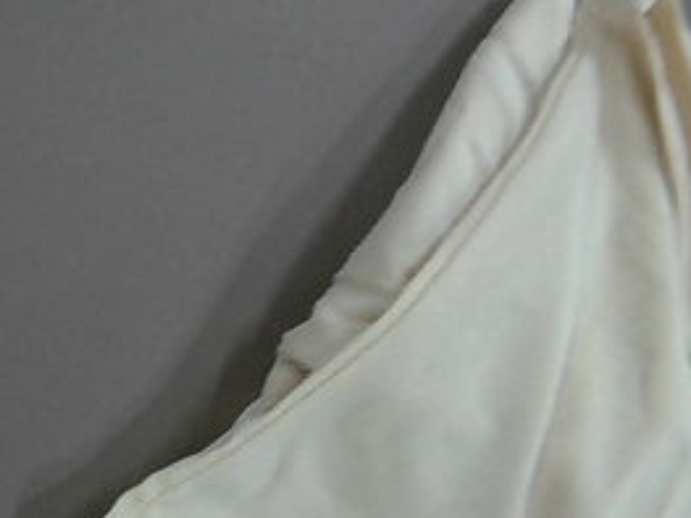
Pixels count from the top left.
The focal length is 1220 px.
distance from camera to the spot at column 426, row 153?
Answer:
32 cm.
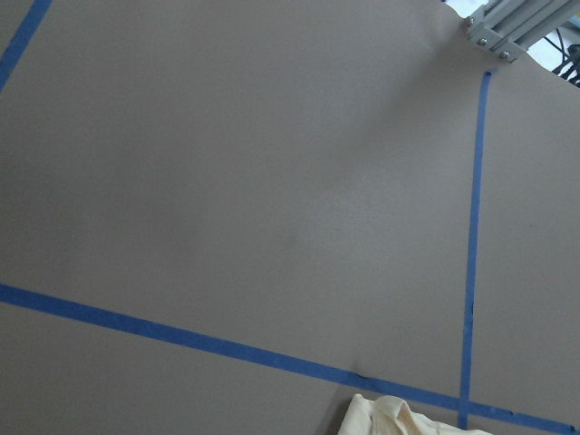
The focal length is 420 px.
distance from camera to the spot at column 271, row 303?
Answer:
30 cm.
